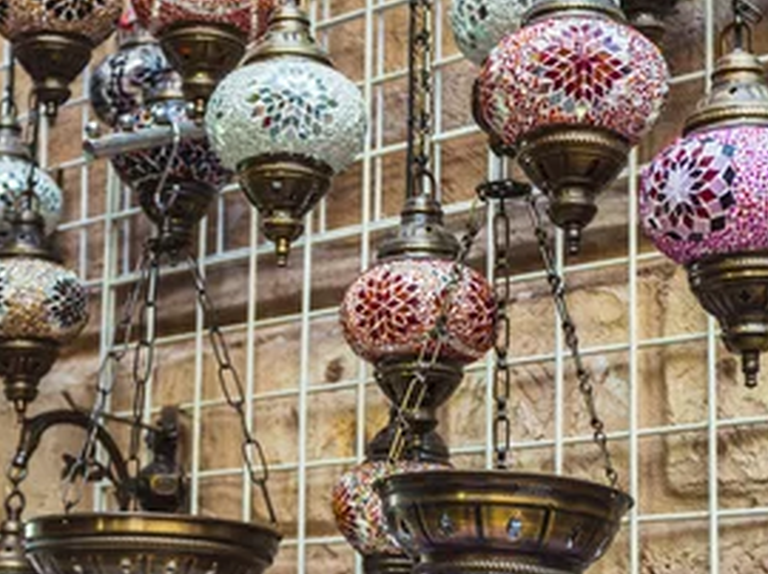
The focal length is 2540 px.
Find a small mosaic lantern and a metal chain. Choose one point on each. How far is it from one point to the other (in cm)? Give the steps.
Small mosaic lantern: pixel (743, 206), depth ~ 149.0 cm
Metal chain: pixel (570, 333), depth ~ 167.1 cm
Offset across the image ~ 10.9 cm
Depth offset = 167.1 - 149.0 = 18.1 cm
Total distance = sqrt(offset across the image**2 + depth offset**2) = sqrt(10.9**2 + 18.1**2) = 21.1 cm
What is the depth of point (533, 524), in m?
1.537
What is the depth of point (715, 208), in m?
1.496
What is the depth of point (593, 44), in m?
1.535
